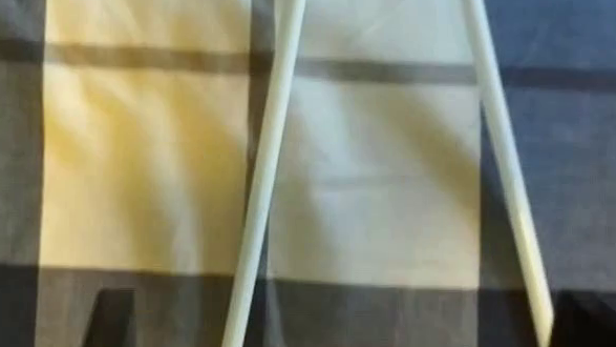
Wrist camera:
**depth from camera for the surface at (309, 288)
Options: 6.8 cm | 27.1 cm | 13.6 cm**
27.1 cm

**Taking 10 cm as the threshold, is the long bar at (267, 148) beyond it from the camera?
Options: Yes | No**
Yes

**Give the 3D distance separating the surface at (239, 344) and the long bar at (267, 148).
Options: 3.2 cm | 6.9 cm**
6.9 cm

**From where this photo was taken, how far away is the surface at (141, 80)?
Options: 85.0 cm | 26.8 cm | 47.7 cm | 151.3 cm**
26.8 cm

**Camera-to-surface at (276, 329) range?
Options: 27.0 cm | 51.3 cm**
27.0 cm

